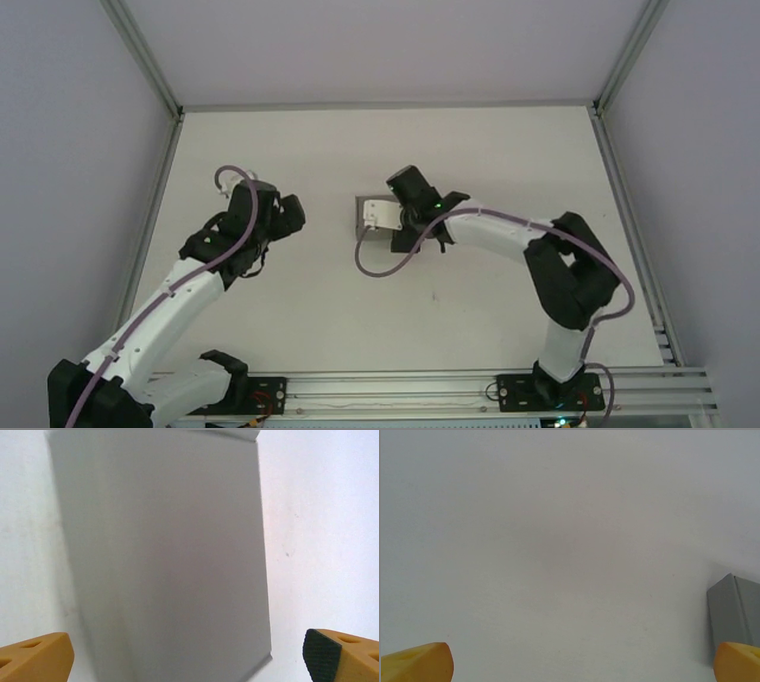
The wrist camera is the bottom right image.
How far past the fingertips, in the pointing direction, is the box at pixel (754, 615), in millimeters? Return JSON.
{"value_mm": 127}
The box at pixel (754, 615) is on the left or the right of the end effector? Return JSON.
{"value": "right"}
